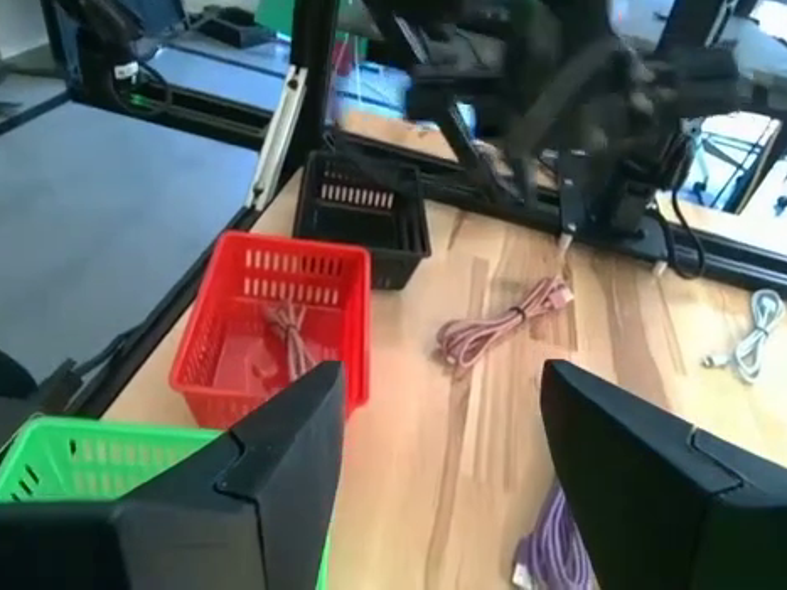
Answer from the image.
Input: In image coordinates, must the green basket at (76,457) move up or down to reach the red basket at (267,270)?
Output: Up
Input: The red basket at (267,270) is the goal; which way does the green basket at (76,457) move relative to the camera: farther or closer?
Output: Farther
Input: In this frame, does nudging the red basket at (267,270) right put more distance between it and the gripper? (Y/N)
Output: N
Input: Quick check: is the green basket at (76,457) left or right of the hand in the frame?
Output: Left
